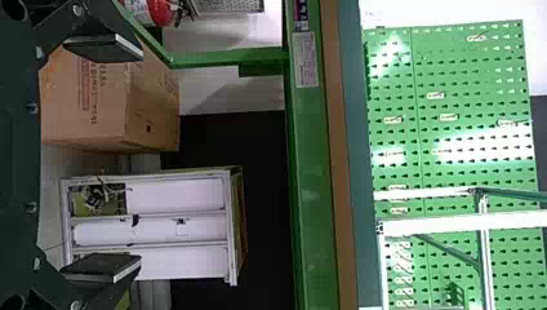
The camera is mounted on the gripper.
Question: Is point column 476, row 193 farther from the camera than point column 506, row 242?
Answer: no

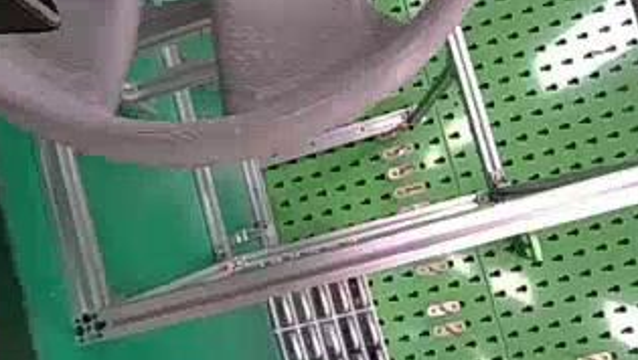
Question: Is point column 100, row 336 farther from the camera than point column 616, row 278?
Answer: no

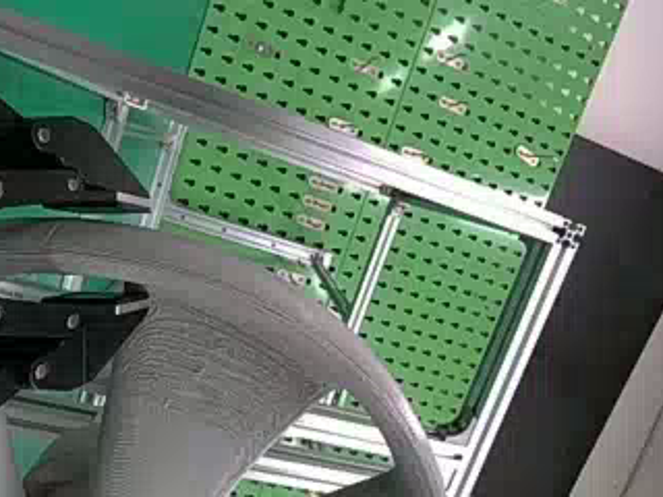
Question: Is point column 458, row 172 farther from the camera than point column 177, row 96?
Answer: yes

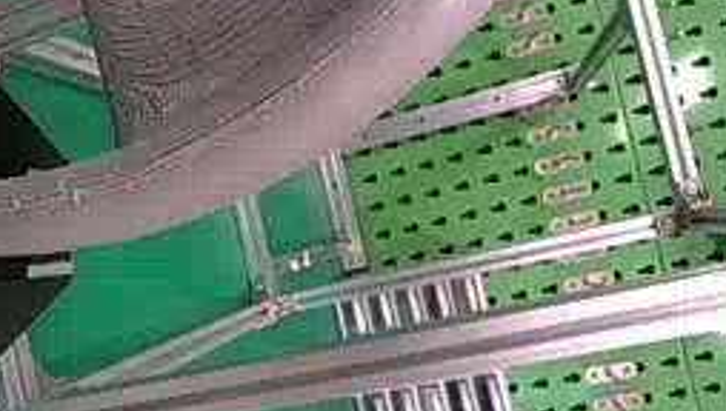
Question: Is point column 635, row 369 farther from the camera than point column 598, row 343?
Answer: yes

